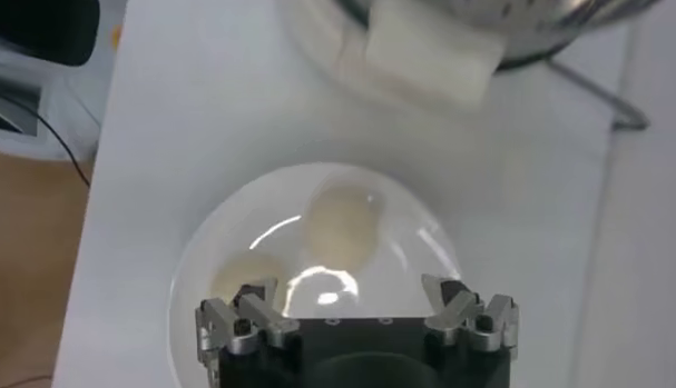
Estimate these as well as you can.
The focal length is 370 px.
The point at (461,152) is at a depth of 430 mm.
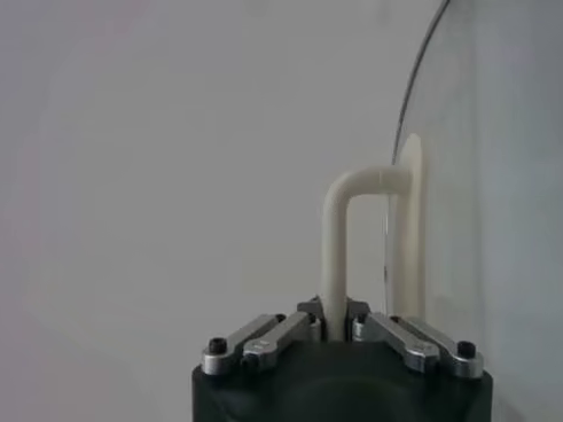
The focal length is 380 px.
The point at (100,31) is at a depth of 588 mm.
